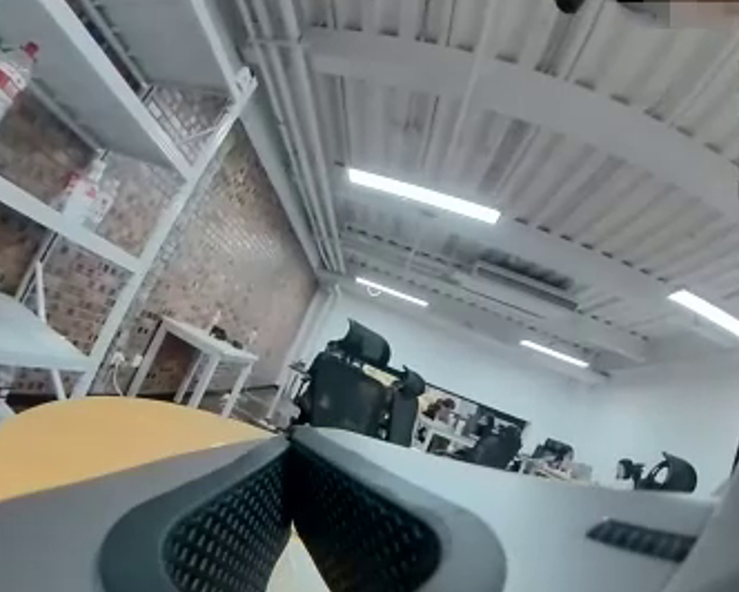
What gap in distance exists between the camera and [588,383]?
4688 mm

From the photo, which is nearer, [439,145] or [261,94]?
[261,94]

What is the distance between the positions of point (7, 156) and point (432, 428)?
423.2 cm

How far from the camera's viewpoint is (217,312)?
280.5cm

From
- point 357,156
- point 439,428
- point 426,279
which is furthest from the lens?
point 426,279

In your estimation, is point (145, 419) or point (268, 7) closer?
point (145, 419)

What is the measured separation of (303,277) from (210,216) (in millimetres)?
2727

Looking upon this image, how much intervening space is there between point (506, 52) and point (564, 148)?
832 mm

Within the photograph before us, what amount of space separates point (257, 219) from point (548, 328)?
3.997 metres

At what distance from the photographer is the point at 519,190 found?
2.804 metres

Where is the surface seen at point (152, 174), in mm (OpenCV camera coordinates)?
(-1185, -685, 1536)

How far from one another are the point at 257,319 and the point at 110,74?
337.6 cm

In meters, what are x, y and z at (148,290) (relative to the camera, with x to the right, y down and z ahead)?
(-1.409, -0.022, 1.847)

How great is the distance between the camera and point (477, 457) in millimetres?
3357

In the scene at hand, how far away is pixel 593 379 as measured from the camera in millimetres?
4621

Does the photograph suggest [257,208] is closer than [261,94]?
No

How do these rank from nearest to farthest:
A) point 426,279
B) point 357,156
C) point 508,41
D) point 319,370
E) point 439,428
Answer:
1. point 319,370
2. point 508,41
3. point 357,156
4. point 439,428
5. point 426,279

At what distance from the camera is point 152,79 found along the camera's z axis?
1169 mm

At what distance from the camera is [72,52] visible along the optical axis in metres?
0.484

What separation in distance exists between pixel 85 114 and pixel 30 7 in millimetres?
571

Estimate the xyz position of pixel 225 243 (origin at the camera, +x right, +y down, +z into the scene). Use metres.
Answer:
(-1.169, -0.432, 2.558)

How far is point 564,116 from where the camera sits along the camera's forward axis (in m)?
1.710

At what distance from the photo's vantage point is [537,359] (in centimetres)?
475.3
